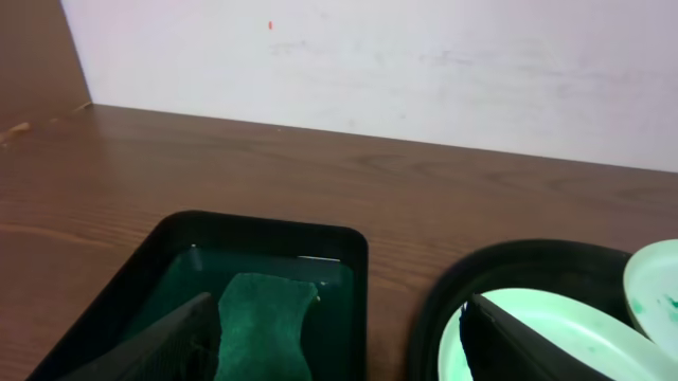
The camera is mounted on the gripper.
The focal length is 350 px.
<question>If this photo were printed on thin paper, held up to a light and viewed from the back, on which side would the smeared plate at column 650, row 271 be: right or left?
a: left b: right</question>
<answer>a</answer>
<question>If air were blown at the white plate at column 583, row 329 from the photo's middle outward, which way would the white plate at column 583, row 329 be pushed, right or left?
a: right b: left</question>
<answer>a</answer>
